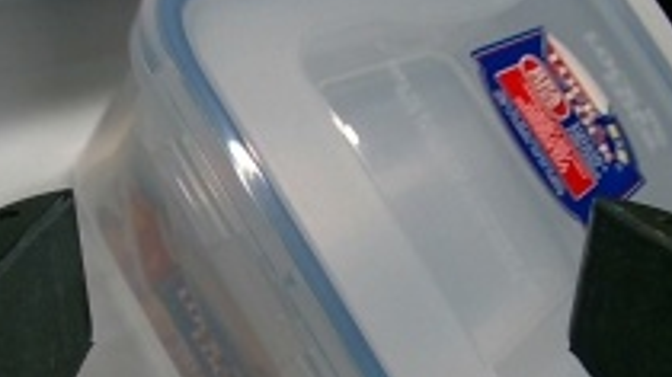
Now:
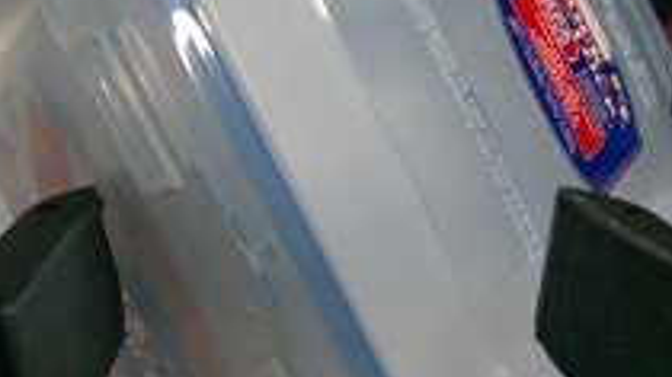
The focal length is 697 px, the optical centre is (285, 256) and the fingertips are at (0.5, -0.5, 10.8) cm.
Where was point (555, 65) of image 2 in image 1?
[543, 124]
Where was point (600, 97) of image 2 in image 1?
[593, 145]
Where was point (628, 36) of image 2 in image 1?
[632, 89]
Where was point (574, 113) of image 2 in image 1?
[563, 161]
